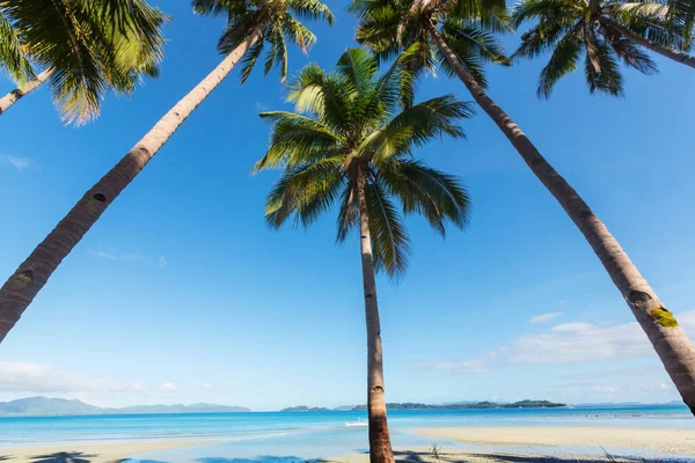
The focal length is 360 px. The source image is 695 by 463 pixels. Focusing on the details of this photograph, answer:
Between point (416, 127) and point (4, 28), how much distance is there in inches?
352

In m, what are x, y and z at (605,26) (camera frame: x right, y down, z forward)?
(9.29, -7.41, 12.96)

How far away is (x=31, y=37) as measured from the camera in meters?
5.93

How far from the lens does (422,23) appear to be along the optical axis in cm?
1096

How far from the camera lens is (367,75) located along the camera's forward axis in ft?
34.7

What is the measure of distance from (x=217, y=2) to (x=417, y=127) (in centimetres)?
758

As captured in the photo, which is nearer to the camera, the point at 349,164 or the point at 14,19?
the point at 14,19

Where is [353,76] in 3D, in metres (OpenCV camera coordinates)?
(0.19, -4.59, 10.69)

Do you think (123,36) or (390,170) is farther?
(390,170)

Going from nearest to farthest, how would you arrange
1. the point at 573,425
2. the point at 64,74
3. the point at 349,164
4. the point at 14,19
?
the point at 14,19 → the point at 64,74 → the point at 349,164 → the point at 573,425

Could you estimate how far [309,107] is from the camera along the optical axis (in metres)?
10.5

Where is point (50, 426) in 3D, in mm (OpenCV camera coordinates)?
(-42226, 27739, 51125)

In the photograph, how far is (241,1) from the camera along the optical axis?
11000mm

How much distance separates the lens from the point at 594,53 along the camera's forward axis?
1320 centimetres

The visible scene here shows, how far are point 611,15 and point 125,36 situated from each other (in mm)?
14689

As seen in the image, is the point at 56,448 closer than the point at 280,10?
No

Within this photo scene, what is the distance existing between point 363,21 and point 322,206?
6810mm

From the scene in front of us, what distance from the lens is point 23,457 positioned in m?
14.5

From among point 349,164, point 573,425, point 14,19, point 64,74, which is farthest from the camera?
point 573,425

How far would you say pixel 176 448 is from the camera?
1938cm

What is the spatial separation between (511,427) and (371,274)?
2974 cm

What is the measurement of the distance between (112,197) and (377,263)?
360 inches

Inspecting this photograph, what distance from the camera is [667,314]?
11.7 ft
